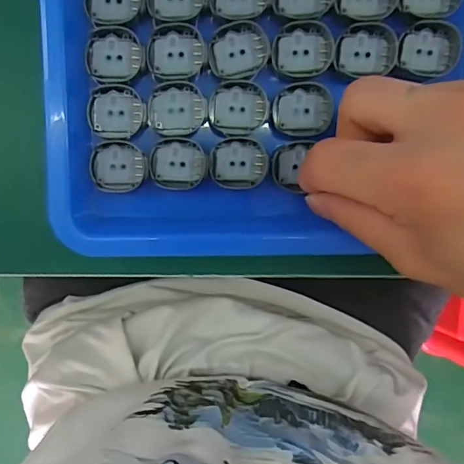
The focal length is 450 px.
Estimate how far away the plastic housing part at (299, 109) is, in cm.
22.1
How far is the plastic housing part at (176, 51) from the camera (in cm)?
21.8
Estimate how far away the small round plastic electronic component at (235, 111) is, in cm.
22.1
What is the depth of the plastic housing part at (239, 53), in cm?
21.7
